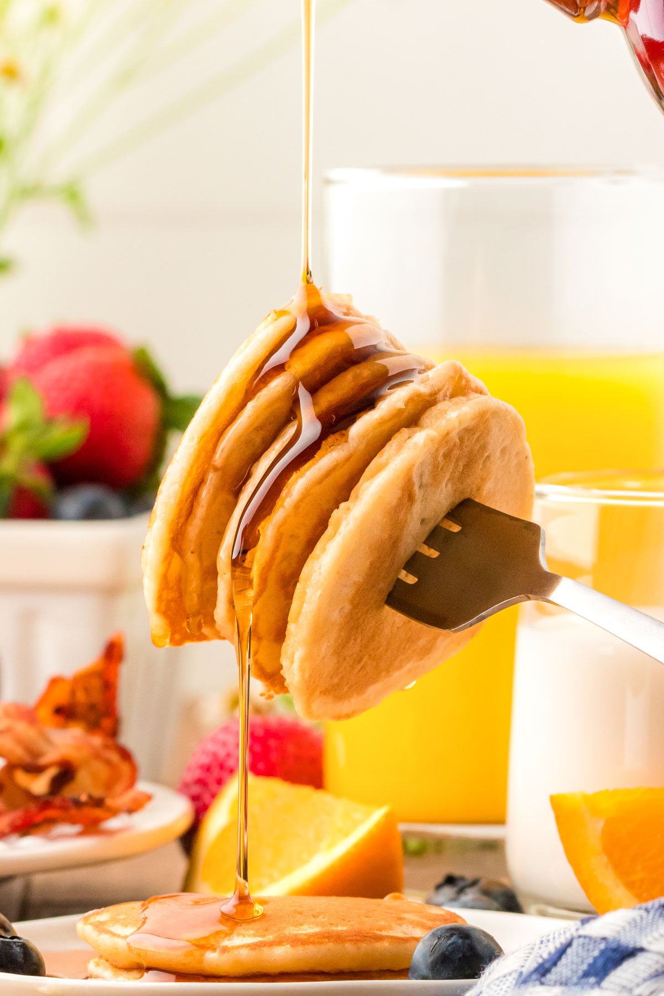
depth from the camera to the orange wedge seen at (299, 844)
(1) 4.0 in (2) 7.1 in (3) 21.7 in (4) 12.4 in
(3)
